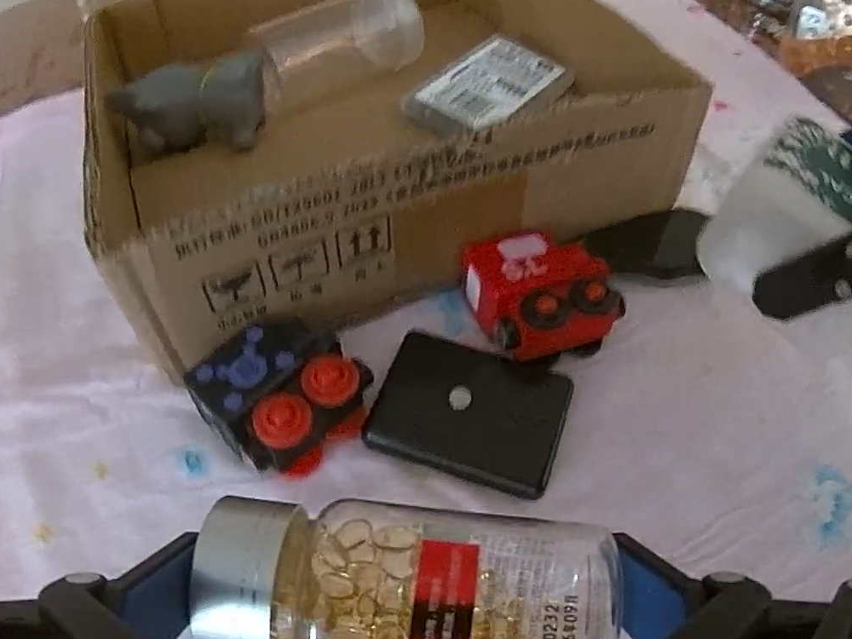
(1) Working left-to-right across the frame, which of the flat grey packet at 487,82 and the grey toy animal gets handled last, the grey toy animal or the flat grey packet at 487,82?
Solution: the flat grey packet
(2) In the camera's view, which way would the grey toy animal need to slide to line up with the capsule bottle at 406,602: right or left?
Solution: right
